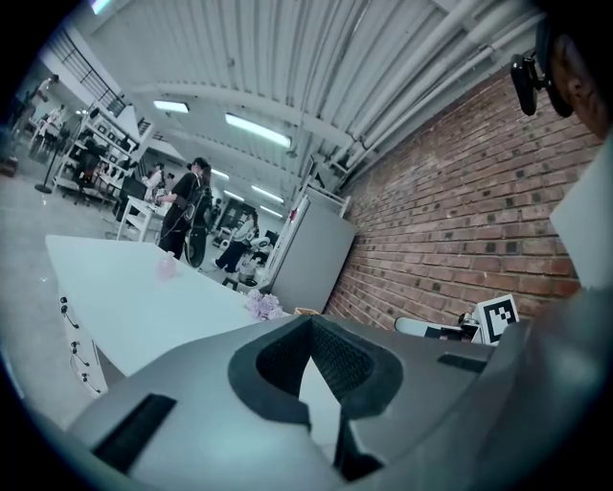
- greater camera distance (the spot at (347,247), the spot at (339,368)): the spot at (347,247)
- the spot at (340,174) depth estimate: 2.3 meters
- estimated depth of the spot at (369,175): 1.7 meters
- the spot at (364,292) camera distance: 0.9 meters
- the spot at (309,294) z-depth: 1.2 meters
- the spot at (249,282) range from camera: 2.6 meters
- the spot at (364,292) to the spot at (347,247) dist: 0.4 meters
